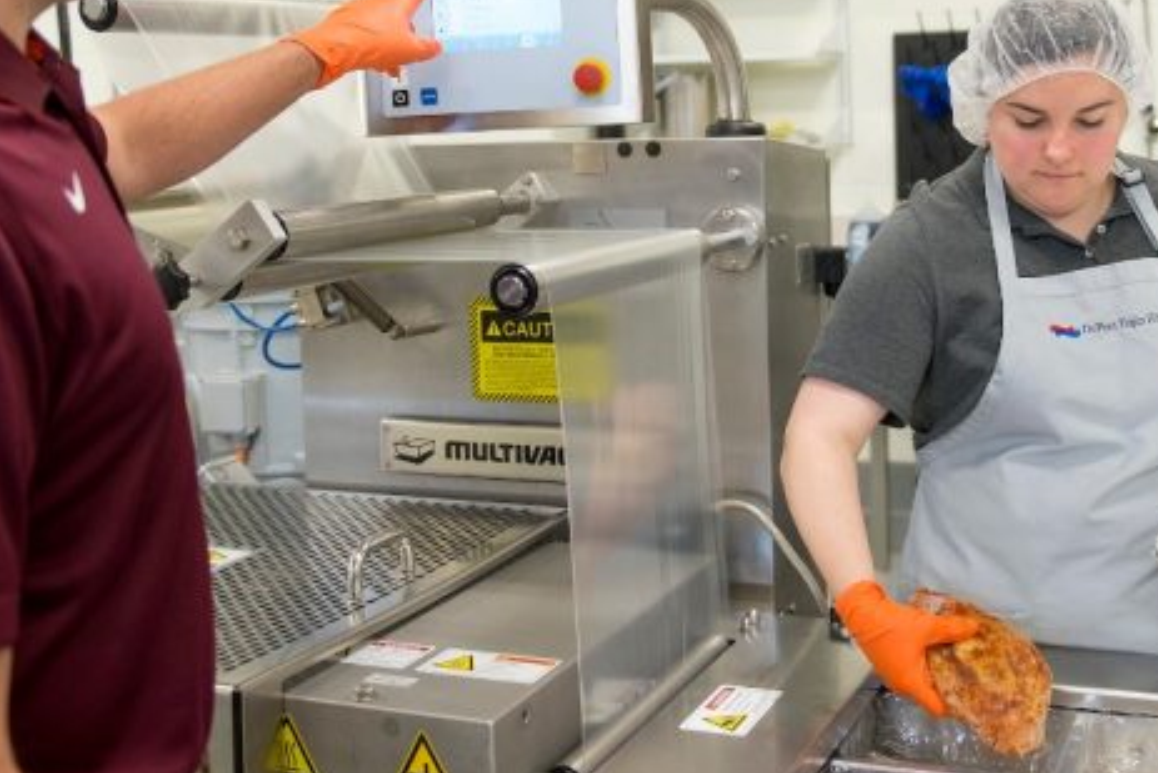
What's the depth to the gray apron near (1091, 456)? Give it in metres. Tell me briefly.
I'd estimate 2.49 m.
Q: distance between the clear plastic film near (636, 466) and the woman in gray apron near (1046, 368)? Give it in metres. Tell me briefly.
Close to 0.51 m.
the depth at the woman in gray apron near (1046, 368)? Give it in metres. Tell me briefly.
Somewhere near 2.47 m.
